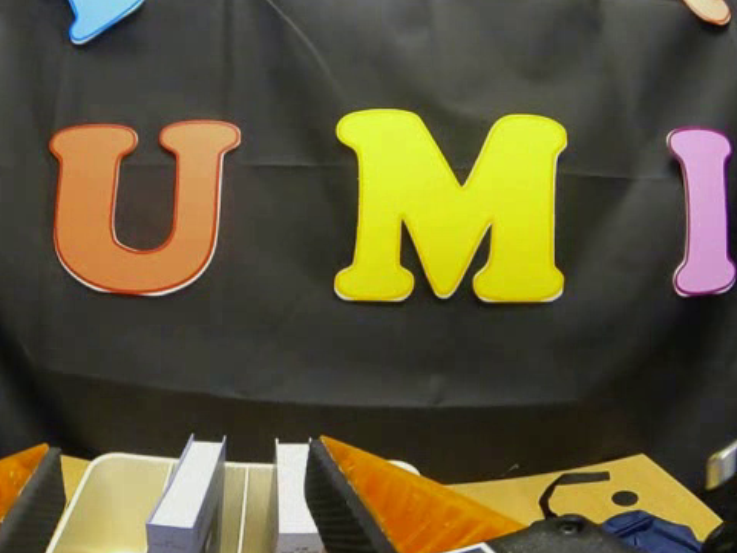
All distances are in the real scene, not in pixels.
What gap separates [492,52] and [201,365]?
661 mm

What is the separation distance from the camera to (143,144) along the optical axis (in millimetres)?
602

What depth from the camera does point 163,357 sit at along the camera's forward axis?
63.1 centimetres

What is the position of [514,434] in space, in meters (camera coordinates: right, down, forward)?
(0.239, 0.263, 0.687)

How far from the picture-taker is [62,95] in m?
0.593

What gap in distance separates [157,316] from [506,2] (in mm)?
756

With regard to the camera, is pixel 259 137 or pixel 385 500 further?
pixel 259 137

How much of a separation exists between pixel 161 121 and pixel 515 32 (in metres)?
0.559

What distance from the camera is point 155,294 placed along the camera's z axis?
624mm

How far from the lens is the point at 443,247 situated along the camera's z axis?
0.647 m

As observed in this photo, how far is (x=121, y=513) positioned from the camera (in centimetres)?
39.6

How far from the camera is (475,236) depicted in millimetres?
648

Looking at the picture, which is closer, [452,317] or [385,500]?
[385,500]

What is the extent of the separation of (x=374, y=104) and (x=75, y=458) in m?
0.780

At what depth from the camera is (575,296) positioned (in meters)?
0.655

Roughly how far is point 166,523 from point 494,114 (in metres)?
0.650

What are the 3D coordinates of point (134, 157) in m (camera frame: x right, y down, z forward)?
(-0.319, -0.192, 0.599)

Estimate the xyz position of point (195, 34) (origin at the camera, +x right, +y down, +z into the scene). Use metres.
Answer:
(-0.228, -0.410, 0.605)

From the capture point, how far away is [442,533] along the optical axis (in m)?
0.101

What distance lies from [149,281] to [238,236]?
0.478ft
